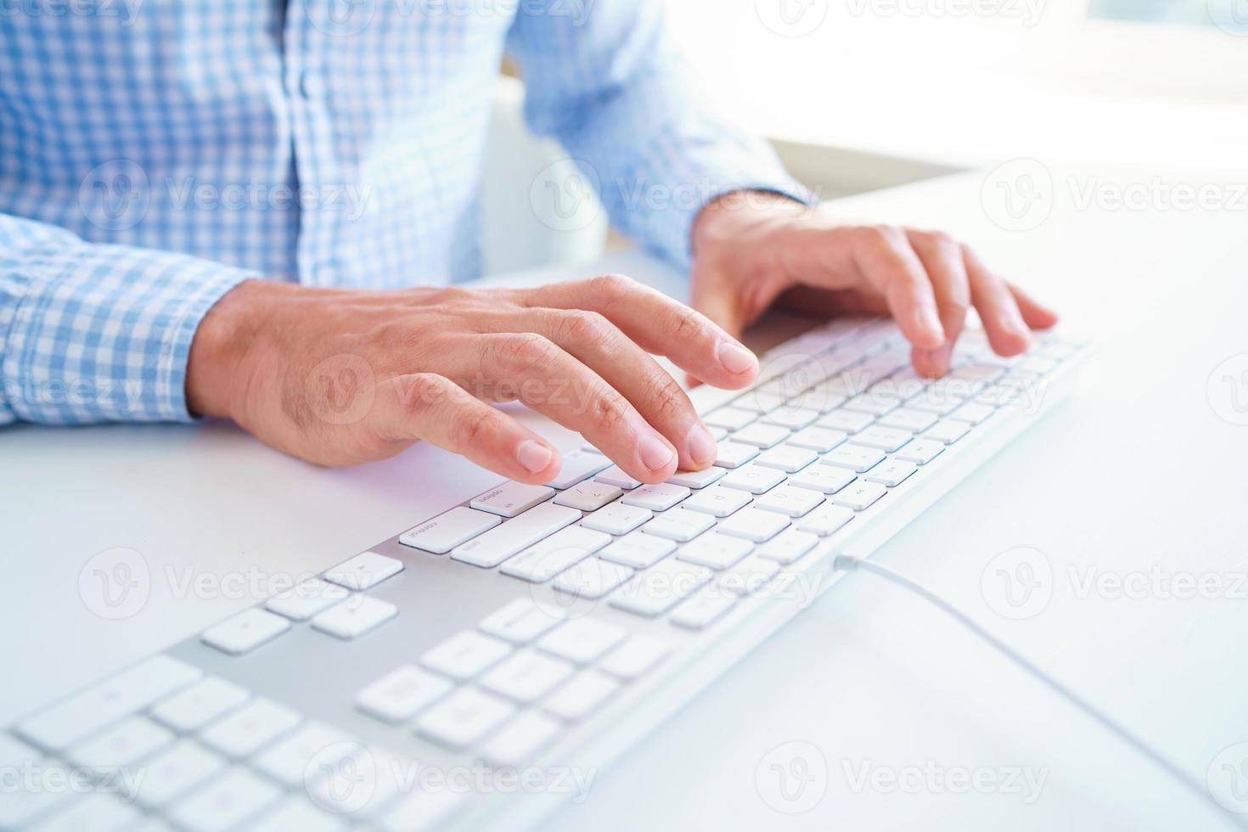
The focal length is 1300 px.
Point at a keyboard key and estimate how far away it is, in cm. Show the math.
Position in the image: (108, 701)
Edge pixels: (25, 739), (193, 666)
Span in pixels = √((193 - 25)² + (739 - 666)²) = 183 px
Actual span ≈ 3.0 cm
Depth = focal length × actual span / span in pixels = 1300 × 3.0 / 183 = 21.3 cm
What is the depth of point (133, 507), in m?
0.29
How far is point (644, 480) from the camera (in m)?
0.28
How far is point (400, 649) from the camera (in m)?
0.23
